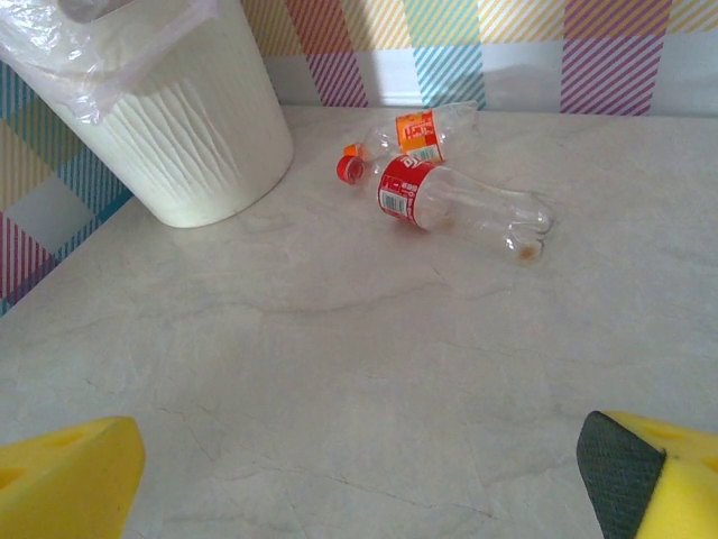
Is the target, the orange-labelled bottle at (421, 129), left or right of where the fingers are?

right

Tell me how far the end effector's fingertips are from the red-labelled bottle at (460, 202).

32.5 centimeters

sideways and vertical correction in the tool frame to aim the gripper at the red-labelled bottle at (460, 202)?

9.1 centimeters right, 4.5 centimeters down

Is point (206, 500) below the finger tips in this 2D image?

yes

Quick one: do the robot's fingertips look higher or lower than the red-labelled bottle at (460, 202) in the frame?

lower

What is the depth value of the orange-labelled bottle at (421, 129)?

46.8 centimeters

